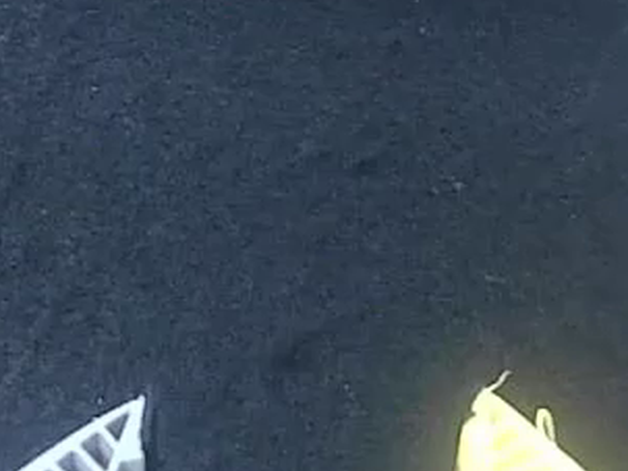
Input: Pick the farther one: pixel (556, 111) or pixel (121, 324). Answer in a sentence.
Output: The more distant is pixel (556, 111).
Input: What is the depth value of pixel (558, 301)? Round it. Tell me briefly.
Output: About 22 cm from the camera.
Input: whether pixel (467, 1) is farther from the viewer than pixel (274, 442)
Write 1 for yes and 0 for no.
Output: 1
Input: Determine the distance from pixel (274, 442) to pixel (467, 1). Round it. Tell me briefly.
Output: Around 15 cm, point to point.
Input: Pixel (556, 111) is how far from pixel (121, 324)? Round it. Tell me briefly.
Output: Best guess: 13 cm.
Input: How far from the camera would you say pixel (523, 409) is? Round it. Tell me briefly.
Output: Roughly 20 cm.
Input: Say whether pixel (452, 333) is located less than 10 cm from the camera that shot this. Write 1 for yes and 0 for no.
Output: 0
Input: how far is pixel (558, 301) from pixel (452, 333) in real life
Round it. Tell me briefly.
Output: About 3 cm.
